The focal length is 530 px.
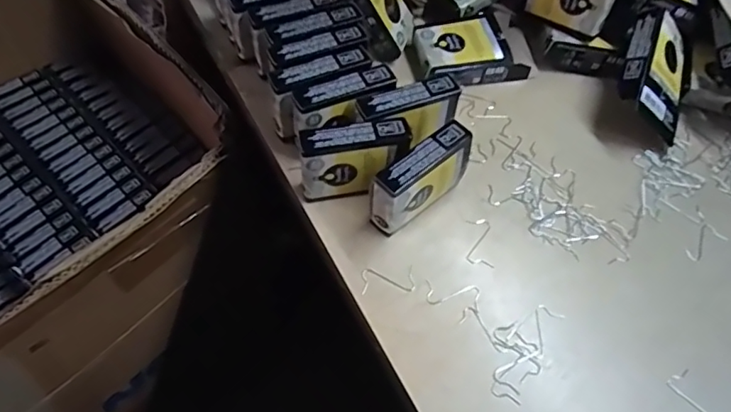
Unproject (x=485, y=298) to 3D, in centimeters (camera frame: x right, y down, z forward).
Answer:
(7.8, 6.1, 34.9)

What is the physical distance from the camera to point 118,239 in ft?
1.346

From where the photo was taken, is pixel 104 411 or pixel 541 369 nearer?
pixel 541 369

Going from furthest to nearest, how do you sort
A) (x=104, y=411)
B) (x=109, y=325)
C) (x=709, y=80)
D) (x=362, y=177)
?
1. (x=104, y=411)
2. (x=109, y=325)
3. (x=709, y=80)
4. (x=362, y=177)

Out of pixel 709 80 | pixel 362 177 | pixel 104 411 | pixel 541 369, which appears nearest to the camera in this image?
pixel 541 369

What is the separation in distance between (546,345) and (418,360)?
8.2 centimetres

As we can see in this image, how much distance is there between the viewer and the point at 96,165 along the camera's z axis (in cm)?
58.7

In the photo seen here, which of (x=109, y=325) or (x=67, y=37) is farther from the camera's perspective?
(x=67, y=37)

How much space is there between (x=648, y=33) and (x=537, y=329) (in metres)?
0.248

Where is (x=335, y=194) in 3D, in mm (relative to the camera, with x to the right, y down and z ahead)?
(-21, -8, 374)

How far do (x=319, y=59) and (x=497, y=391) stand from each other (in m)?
0.247

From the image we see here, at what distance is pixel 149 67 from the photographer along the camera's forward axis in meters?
0.723

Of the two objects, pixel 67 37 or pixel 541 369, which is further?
pixel 67 37

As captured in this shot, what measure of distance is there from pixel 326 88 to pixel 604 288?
23.0 cm

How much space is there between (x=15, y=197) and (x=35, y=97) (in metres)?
0.134

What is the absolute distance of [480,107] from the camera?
0.431 meters

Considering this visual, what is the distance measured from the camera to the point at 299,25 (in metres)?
0.390

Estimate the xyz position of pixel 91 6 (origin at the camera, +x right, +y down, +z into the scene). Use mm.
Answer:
(-332, -242, 646)

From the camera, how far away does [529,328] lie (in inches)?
13.39

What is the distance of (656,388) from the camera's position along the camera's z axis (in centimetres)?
32.5

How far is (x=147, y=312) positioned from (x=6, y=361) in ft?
0.451

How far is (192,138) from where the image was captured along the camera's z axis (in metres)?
0.613

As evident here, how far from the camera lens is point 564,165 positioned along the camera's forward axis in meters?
0.407
